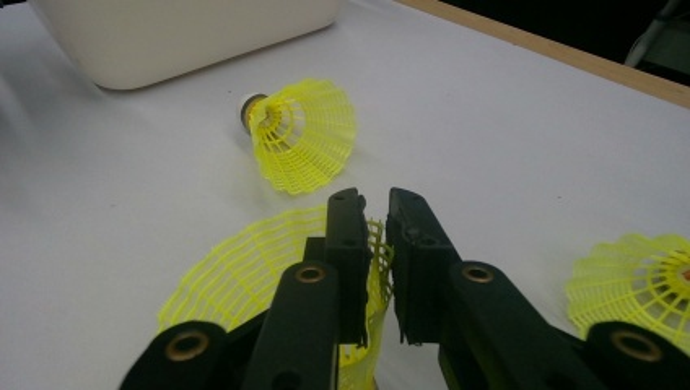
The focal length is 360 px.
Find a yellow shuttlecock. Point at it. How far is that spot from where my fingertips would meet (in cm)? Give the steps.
Where the fingertips would meet: pixel (372, 215), depth ≈ 11.2 cm
Yellow shuttlecock: pixel (298, 121), depth ≈ 23.5 cm
Forward = object depth − fingertip depth = 23.5 − 11.2 = 12.3 cm
Right of the fingertips ≈ -3.9 cm
Down from the fingertips ≈ -5.6 cm
Total distance = √(forward² + right² + down²) = √(12.3² + (-3.9)² + (-5.6)²) = 14.1 cm
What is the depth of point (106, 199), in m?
0.199
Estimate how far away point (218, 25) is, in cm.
27.8
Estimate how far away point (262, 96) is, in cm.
22.4
